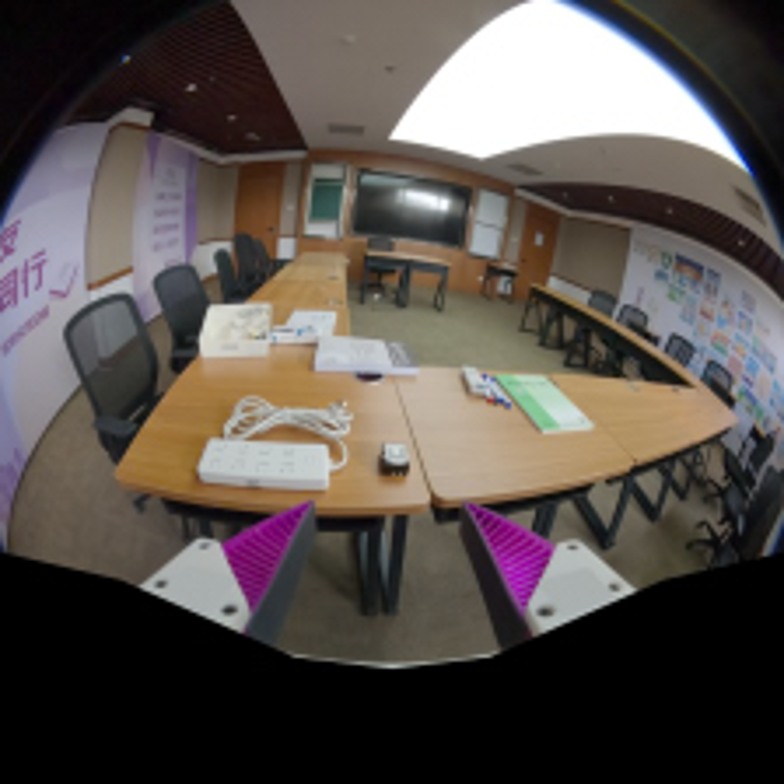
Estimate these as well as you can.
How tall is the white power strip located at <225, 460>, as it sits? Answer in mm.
27 mm
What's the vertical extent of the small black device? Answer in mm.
28 mm
